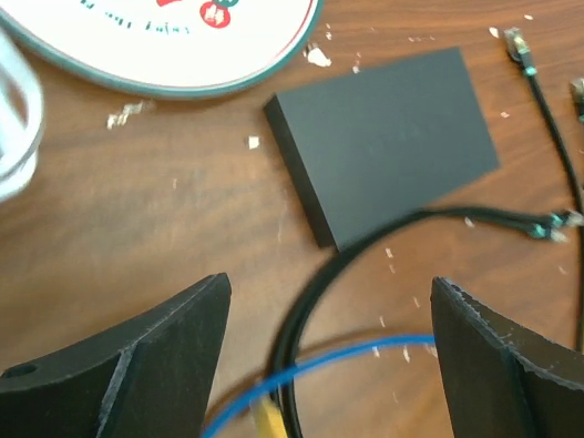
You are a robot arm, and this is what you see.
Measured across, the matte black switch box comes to 0.095 m.
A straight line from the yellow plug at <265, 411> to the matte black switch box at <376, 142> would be 0.177 m long.
